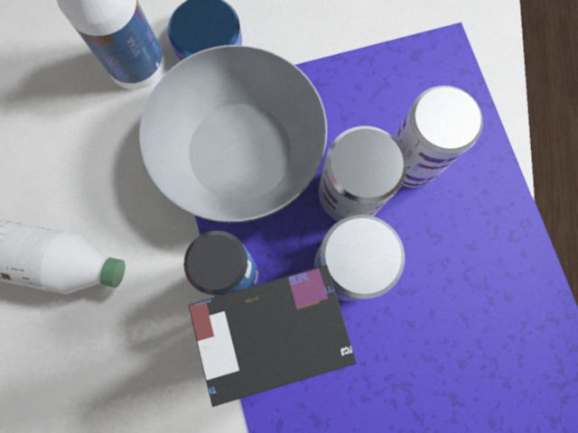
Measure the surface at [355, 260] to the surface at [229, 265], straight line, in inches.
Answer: 4 inches
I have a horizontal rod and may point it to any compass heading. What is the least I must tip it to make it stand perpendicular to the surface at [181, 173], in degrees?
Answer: 44°
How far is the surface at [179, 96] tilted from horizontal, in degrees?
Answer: 60°
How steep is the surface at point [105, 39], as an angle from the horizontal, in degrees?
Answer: 90°
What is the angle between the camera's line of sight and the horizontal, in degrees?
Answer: 78°
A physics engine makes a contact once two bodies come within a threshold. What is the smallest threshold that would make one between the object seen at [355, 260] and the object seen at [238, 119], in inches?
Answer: 2 inches
